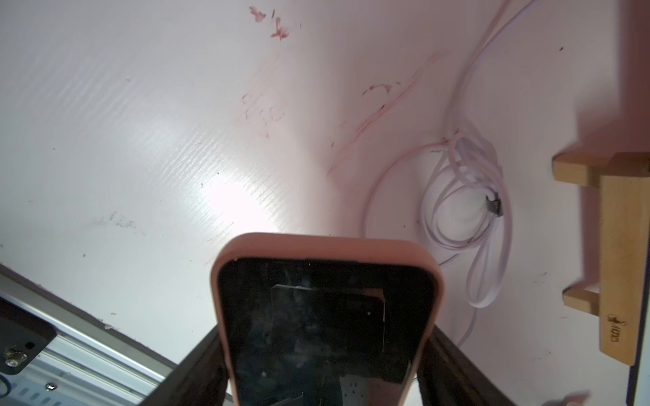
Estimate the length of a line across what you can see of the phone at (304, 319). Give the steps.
Real span ~ 8.0 cm
Edges: (217, 319), (434, 319)
Apparent span = 434 - 217 = 217 px
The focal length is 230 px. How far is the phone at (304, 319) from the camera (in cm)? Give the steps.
Depth = focal length * real span / apparent span = 230 * 8.0 / 217 = 8.5 cm
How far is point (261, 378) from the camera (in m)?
0.100
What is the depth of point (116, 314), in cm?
21.6
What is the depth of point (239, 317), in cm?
8.6
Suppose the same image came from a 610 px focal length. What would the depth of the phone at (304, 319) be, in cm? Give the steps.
Depth = focal length * real span / apparent span = 610 * 8.0 / 217 = 22.5 cm
